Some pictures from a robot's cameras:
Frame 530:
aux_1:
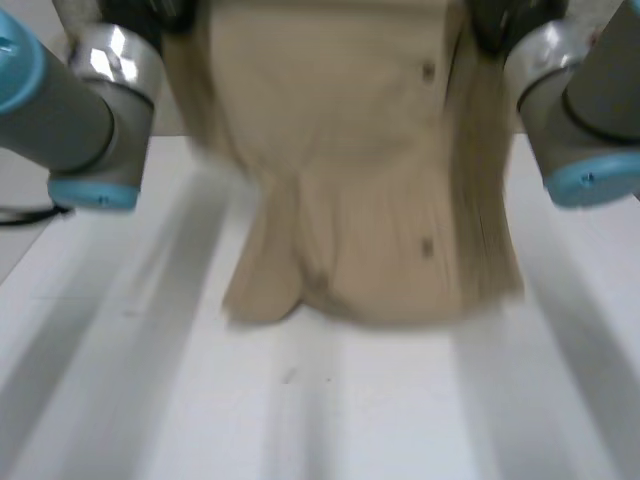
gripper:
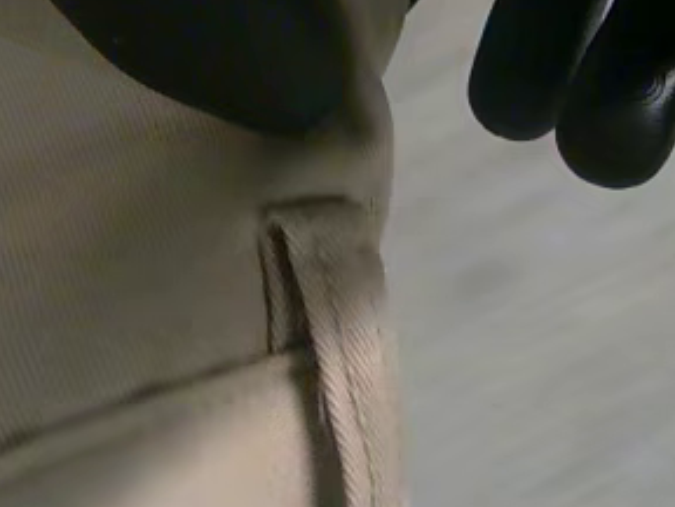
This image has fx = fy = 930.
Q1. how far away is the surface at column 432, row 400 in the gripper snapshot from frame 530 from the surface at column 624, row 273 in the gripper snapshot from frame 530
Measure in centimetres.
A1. 13.4 centimeters

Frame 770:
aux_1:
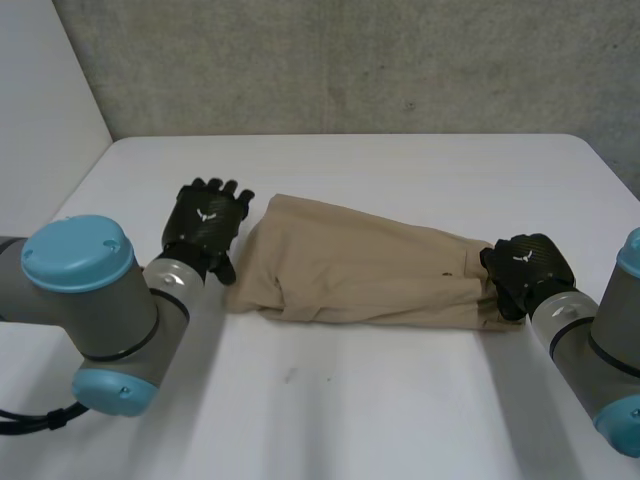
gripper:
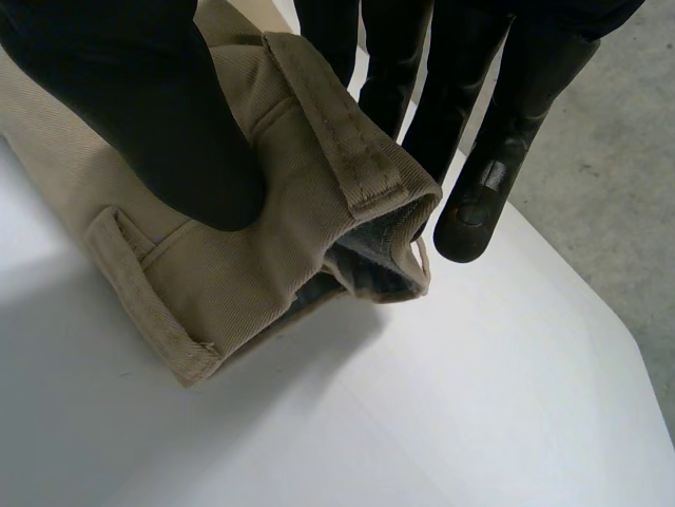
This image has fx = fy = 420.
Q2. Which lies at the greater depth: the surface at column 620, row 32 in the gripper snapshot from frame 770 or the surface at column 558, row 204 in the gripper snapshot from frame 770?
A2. the surface at column 558, row 204 in the gripper snapshot from frame 770

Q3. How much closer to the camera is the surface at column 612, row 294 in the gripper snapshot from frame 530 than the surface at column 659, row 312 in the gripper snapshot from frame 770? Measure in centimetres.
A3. 8.0 centimeters

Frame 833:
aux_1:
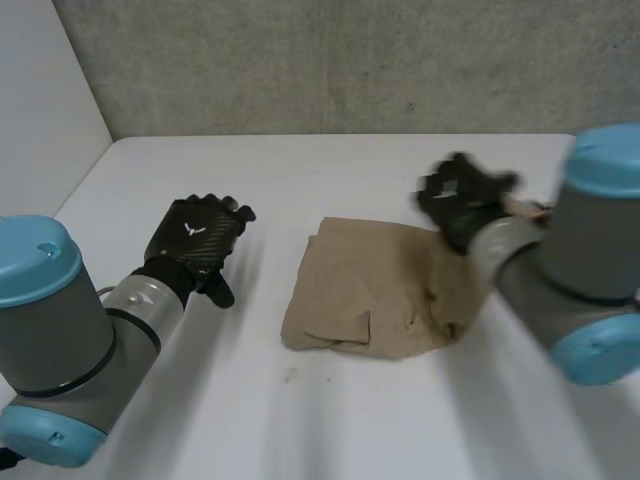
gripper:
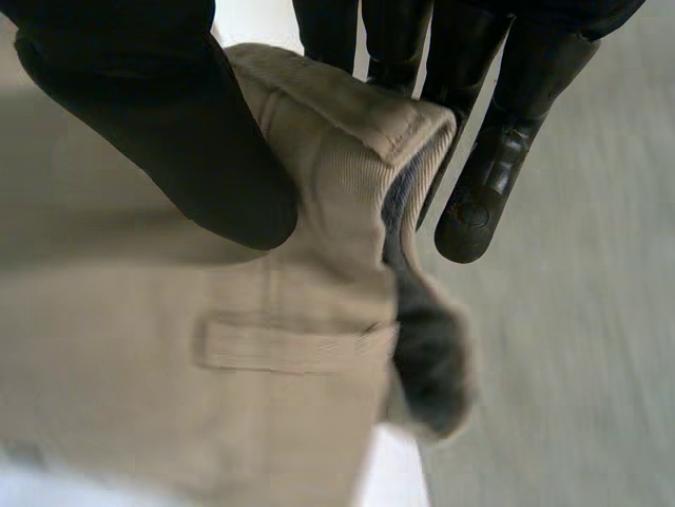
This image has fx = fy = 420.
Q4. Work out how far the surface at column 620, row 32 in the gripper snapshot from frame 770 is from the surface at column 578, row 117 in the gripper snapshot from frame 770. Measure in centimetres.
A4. 10.8 centimeters

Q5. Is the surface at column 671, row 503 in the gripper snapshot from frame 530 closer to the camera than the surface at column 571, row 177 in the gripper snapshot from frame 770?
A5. yes

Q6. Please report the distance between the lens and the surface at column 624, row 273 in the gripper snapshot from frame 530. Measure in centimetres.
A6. 52.5 centimeters

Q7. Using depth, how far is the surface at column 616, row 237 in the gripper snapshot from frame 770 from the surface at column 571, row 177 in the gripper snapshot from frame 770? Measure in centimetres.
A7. 10.8 centimeters

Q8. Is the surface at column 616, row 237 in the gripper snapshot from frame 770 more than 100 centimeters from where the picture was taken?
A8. no

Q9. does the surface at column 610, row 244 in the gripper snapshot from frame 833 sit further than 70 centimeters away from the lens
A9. no

